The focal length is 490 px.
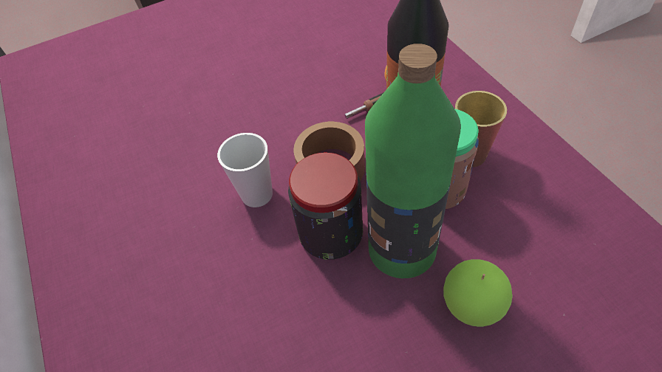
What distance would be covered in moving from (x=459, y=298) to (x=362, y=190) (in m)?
0.223

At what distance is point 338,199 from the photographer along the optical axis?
0.545 metres

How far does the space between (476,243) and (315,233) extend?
214 mm

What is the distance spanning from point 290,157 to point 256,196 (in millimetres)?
103

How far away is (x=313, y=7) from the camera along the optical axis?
975 mm

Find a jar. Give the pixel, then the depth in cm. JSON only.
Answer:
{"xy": [326, 205], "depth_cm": 54.2}

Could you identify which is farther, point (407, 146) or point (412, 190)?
point (412, 190)

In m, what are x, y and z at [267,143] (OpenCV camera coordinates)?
(-0.099, -0.066, 0.769)

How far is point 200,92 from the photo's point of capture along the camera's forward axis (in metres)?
0.851

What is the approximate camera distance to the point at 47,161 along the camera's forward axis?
782mm

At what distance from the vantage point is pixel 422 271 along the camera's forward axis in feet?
2.013

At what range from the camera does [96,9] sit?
219.5cm

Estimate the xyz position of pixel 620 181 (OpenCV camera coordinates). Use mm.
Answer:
(847, -12, 1441)

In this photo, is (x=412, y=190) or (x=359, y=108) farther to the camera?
(x=359, y=108)

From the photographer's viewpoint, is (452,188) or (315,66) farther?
(315,66)

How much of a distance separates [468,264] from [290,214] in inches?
10.02

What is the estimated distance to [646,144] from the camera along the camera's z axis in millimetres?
1515

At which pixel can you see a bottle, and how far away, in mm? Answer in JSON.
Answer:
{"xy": [409, 165], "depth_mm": 436}

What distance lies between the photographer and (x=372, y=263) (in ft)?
2.071

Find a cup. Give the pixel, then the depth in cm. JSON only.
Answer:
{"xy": [243, 157], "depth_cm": 68.1}
